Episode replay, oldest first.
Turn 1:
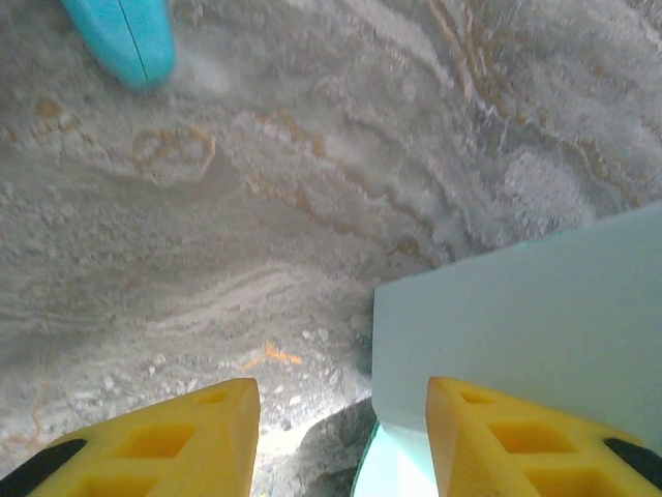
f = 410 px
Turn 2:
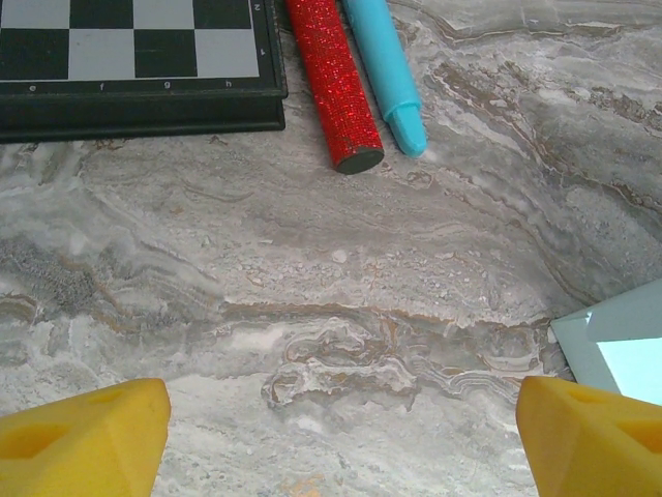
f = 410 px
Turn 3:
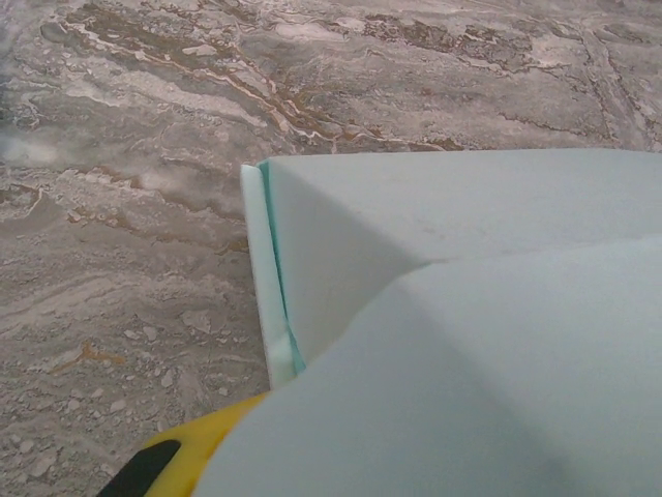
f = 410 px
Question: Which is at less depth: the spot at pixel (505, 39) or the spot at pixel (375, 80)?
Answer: spot at pixel (375, 80)

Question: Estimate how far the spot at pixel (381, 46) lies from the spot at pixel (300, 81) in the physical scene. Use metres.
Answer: 0.063

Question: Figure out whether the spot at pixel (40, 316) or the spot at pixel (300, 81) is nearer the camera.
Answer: spot at pixel (40, 316)

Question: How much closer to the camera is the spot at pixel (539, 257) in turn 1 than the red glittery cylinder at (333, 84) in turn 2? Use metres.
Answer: 0.213

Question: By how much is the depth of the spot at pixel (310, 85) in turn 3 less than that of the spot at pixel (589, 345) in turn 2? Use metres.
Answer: 0.065

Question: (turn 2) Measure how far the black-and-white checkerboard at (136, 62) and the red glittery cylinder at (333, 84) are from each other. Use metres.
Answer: 0.135

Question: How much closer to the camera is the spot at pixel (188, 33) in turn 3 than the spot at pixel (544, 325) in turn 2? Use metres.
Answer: 0.101

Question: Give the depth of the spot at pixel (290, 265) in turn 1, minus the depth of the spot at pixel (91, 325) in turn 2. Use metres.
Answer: -0.124

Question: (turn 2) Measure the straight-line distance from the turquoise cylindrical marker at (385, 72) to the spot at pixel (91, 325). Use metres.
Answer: 0.277

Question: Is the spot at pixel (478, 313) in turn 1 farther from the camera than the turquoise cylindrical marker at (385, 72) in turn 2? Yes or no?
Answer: no

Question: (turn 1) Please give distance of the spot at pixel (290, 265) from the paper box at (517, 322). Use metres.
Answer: 0.072

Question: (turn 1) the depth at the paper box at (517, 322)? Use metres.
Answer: 0.087

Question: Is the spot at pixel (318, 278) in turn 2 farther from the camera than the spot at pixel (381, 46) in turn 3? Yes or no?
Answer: yes

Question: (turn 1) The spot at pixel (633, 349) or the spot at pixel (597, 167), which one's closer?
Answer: spot at pixel (633, 349)

